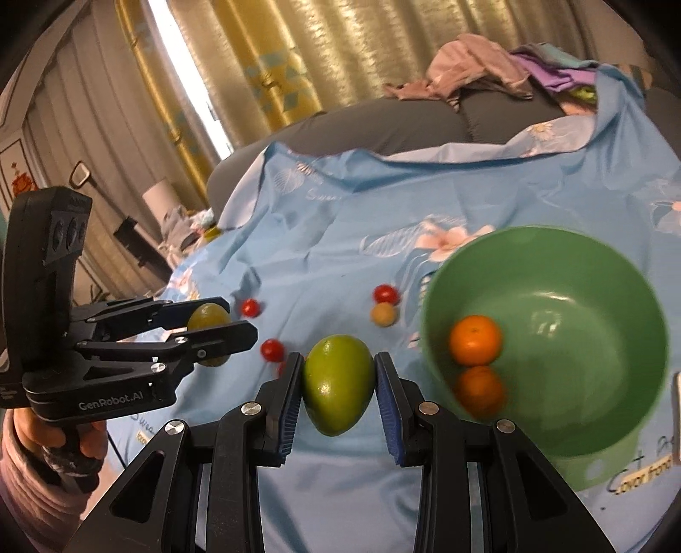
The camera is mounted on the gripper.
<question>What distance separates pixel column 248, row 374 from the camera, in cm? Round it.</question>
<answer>29</answer>
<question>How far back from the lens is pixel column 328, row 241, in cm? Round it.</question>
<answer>41</answer>
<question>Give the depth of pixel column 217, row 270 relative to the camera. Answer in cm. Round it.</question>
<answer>51</answer>
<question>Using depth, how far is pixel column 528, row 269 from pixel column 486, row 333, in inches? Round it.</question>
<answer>4</answer>
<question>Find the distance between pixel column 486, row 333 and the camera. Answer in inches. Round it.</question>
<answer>7</answer>
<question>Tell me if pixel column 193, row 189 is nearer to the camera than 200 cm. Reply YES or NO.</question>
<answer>YES</answer>
